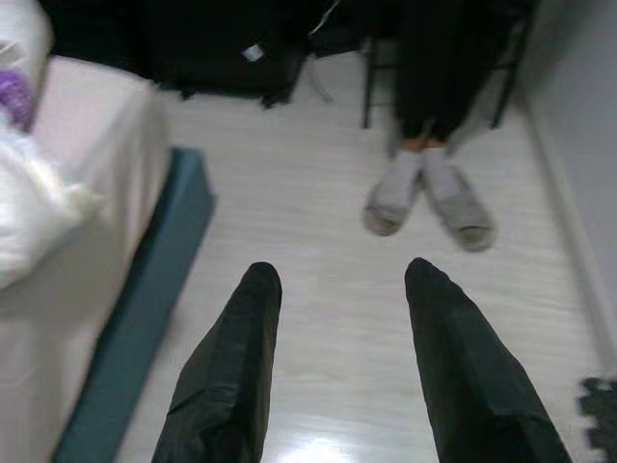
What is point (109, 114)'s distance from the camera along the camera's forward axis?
1.829 ft

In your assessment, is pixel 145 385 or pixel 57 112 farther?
pixel 145 385

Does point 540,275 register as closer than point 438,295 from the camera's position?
No

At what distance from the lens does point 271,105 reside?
4.018 feet

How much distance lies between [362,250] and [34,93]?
2.181ft

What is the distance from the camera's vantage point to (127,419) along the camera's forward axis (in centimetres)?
69.7

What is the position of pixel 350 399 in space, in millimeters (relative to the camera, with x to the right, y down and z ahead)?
(70, 310, 715)

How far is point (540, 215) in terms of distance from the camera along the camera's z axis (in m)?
0.951

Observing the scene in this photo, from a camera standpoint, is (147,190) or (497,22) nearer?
(147,190)

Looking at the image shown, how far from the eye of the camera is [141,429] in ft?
2.291

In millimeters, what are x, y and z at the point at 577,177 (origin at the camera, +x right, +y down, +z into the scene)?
(629, -125, 926)

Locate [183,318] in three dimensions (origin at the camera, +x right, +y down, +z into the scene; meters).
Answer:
(-0.269, 0.186, 0.823)

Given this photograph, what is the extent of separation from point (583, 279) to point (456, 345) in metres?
0.963

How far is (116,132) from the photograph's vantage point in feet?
1.819

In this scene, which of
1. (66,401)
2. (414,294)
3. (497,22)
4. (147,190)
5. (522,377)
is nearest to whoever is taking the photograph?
(522,377)

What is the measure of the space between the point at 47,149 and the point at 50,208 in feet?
0.528

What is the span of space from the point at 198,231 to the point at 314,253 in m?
0.267

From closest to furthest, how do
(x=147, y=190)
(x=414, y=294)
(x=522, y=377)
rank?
1. (x=522, y=377)
2. (x=414, y=294)
3. (x=147, y=190)

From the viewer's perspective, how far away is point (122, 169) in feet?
1.836

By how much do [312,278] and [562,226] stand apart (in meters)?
0.609

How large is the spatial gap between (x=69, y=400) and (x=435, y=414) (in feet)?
1.848

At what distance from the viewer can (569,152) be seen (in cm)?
97.2

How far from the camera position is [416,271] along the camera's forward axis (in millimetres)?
90
